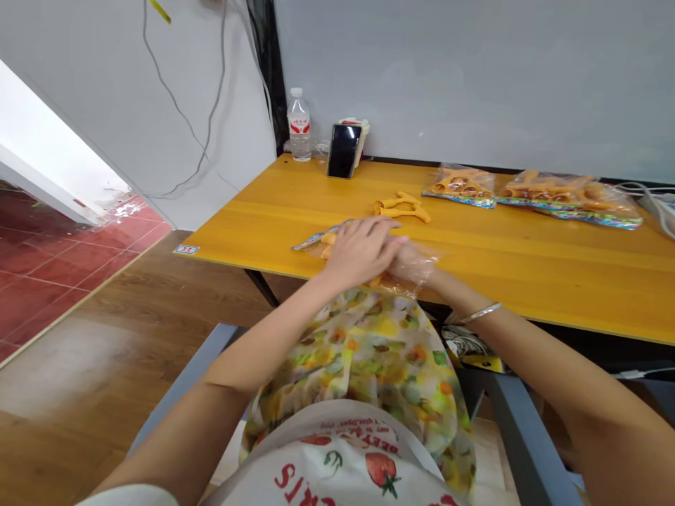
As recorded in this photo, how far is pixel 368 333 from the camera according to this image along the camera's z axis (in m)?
0.446

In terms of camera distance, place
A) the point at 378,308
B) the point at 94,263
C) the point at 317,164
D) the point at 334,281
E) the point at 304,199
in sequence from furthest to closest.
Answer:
the point at 94,263, the point at 317,164, the point at 304,199, the point at 378,308, the point at 334,281

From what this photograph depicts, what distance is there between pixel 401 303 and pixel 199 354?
1.310 feet

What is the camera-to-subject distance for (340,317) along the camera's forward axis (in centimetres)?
51.5

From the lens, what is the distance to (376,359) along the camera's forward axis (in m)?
0.419

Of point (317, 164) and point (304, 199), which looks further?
point (317, 164)

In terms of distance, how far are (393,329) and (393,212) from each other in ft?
1.071

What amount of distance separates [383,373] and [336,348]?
0.344 ft

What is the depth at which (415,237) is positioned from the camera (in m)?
0.466

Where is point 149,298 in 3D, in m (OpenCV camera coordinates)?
(-0.949, 0.302, 1.068)

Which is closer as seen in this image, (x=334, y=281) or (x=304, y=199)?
(x=334, y=281)

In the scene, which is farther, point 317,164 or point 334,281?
point 317,164

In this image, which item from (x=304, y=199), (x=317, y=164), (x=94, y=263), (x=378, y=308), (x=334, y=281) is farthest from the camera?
(x=94, y=263)

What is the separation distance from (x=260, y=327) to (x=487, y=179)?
2.396 feet

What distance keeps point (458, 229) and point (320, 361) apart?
1.519ft

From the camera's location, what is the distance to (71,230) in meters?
1.544

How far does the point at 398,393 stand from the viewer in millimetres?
385

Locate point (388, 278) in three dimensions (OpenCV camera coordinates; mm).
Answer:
(89, 58, 396)

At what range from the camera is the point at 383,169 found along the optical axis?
68.4cm

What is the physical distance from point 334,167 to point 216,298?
3.200 ft

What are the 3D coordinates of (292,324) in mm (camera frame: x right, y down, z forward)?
(-58, 118, 277)

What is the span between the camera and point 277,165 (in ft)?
2.209

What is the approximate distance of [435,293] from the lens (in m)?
0.306
